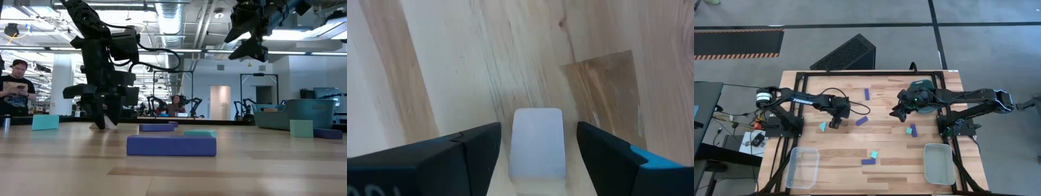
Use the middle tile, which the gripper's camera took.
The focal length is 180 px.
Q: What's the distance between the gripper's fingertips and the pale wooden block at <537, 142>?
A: Roughly 1.6 cm.
